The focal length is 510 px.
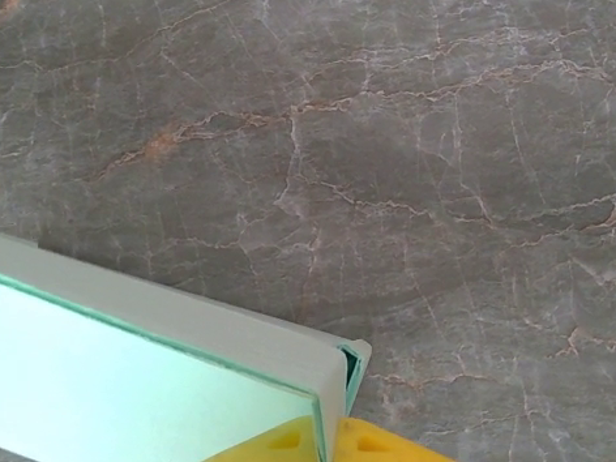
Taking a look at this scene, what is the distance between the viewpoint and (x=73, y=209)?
0.776 feet

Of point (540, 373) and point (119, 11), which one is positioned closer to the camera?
point (540, 373)

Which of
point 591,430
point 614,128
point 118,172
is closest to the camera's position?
point 591,430

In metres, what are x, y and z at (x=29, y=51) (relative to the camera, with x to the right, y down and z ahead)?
(-0.135, -0.087, 0.257)

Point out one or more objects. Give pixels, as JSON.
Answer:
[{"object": "box", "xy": [110, 375]}]

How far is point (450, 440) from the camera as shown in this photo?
19.1 centimetres

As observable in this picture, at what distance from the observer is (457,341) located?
0.651 ft

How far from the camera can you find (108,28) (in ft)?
0.827

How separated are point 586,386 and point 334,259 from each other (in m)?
0.110

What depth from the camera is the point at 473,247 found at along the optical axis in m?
0.204

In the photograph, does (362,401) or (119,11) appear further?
(119,11)

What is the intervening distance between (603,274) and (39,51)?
10.80 inches

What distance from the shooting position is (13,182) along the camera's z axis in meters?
0.244

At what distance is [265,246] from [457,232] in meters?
0.080

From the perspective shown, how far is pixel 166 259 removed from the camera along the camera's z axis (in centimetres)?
22.5

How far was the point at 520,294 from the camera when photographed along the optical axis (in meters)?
0.198

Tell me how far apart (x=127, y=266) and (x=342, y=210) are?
9.7 cm

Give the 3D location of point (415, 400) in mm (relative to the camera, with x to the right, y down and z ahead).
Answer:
(42, 67, 197)
